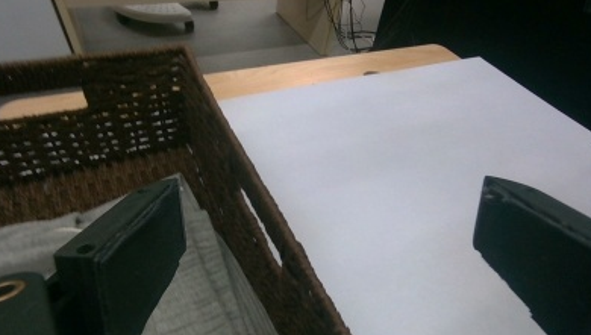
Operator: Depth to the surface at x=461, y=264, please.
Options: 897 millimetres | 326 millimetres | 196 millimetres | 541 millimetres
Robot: 326 millimetres
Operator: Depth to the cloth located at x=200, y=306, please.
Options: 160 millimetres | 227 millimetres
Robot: 227 millimetres
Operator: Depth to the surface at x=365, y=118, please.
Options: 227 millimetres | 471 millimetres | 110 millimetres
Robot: 471 millimetres
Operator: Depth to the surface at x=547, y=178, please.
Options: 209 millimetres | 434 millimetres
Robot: 434 millimetres
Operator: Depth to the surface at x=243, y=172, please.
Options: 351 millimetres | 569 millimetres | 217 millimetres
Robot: 217 millimetres
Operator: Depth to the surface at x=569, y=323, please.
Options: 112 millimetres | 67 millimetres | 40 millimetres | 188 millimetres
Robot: 67 millimetres
